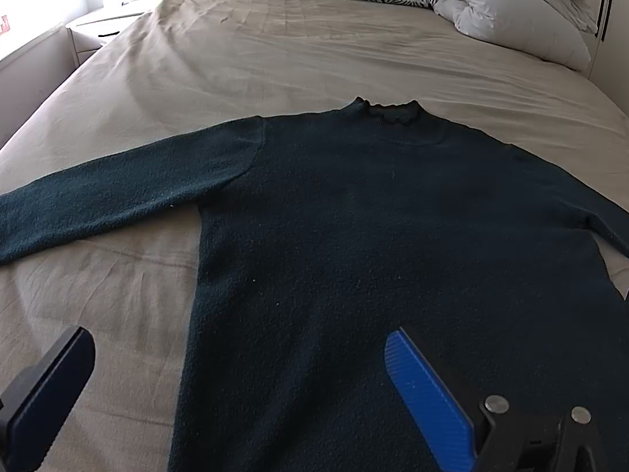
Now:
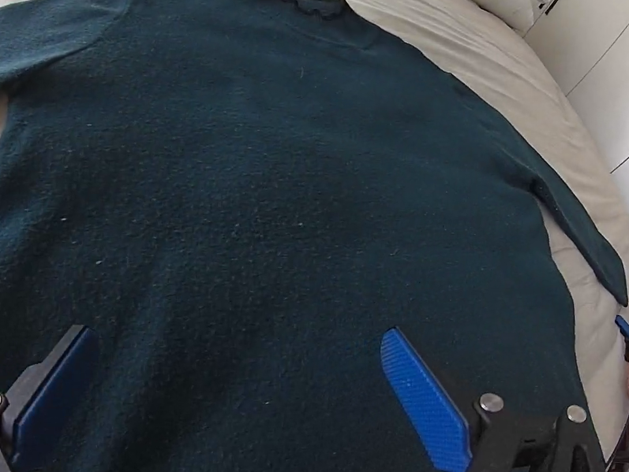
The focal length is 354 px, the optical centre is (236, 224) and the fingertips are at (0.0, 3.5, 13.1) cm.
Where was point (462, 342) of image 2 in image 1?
[520, 352]
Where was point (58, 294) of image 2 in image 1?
[254, 322]
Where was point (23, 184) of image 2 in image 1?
[224, 261]
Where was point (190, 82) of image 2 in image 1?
[318, 193]
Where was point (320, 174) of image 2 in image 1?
[410, 245]
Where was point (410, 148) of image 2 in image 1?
[476, 218]
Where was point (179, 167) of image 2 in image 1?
[320, 249]
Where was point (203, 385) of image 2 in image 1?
[342, 374]
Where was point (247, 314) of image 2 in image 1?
[368, 332]
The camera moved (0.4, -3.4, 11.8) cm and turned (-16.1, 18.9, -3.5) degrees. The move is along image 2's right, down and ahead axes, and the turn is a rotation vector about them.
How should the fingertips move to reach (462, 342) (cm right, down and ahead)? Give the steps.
Same point in image 1: (520, 352)
Lens distortion: too large to triangulate
Depth by eye ~ 20.7 cm
Right of the camera ~ 16.3 cm
Down from the camera ~ 8.5 cm
From the fingertips = (right, down, depth) - fingertips = (16.3, 8.5, 20.7) - (0.0, 3.5, 13.1) = (16.3, 5.0, 7.6) cm
Would the fingertips close on that exact spot? no
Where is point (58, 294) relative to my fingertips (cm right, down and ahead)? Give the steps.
Same point in image 1: (254, 322)
Lens distortion: large, but it mostly cancels out here
Corrected for the turn = (254, 322) rotated by (16.1, -18.9, 3.5) degrees = (132, 218)
Shift in y = 218 - 294 = -76 px
Pixels from centre = 218 - 224 = -6 px
Depth = (focal length * move down - pixels from centre * move ahead) / shift = (354 * (-3.4) - (-6) * 11.8) / (-76) = (-1203.6 - (-70.8)) / (-76) = -1132.8 / (-76) = 14.9 cm
Right of the camera ~ -8.4 cm
Down from the camera ~ 3.3 cm
From the fingertips = (right, down, depth) - fingertips = (-8.4, 3.3, 14.9) - (0.0, 3.5, 13.1) = (-8.4, -0.2, 1.8) cm
Would the fingertips close on that exact spot? no
